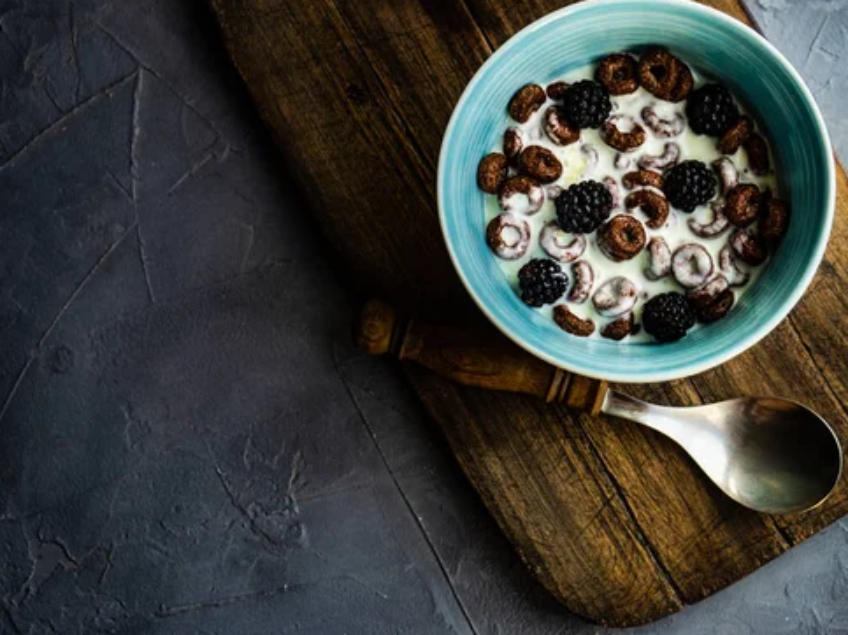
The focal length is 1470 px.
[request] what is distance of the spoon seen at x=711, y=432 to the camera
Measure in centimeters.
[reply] Around 58.6 centimeters.
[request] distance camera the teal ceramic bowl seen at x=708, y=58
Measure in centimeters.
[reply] The camera is 54.9 centimeters from the teal ceramic bowl seen at x=708, y=58.
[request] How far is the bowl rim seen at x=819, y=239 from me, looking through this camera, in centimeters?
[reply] Maybe 52.7 centimeters.
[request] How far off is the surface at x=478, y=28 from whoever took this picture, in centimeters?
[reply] The surface at x=478, y=28 sits about 58.9 centimeters away.
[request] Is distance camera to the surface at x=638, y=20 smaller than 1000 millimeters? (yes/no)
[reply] yes
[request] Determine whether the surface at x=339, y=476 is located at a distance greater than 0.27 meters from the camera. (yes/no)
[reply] yes
